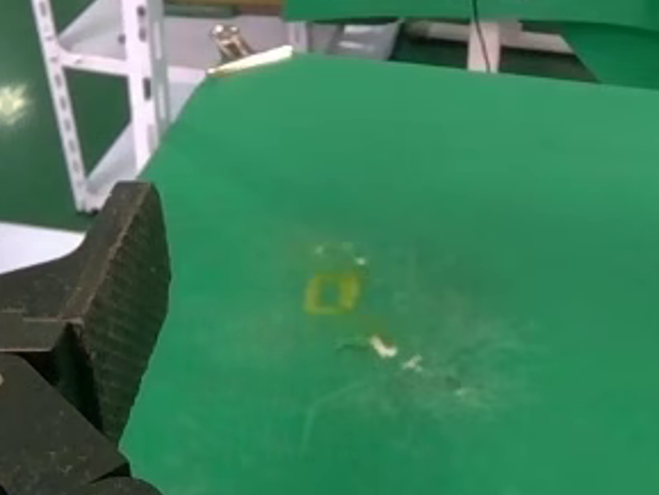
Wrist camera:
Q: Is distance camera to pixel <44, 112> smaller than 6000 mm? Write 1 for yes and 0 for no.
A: 1
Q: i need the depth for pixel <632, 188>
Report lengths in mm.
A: 732 mm
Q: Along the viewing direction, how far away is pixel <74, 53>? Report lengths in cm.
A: 189 cm
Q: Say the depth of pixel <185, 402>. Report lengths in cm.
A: 56 cm
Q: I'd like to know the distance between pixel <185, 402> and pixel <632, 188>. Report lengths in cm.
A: 37 cm
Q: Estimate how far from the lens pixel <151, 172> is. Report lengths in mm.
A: 734 mm
